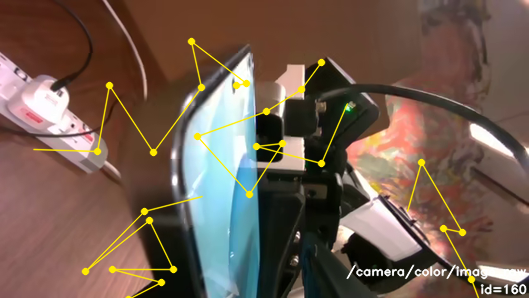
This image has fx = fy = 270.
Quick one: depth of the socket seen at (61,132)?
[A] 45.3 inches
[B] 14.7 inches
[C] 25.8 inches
B
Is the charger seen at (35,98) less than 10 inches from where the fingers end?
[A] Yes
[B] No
B
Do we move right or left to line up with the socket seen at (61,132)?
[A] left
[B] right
A
